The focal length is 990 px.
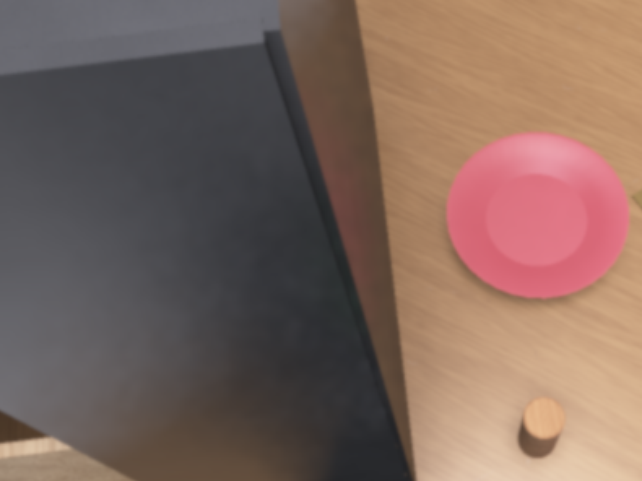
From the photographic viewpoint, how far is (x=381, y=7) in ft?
3.353

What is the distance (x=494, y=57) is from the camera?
3.219 feet

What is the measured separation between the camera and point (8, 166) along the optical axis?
0.813 ft

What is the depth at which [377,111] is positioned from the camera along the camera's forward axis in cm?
97.5

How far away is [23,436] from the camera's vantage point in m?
0.664

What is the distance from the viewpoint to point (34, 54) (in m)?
0.214

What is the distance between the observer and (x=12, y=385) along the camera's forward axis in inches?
16.18

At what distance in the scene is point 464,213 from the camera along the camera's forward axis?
90.5cm
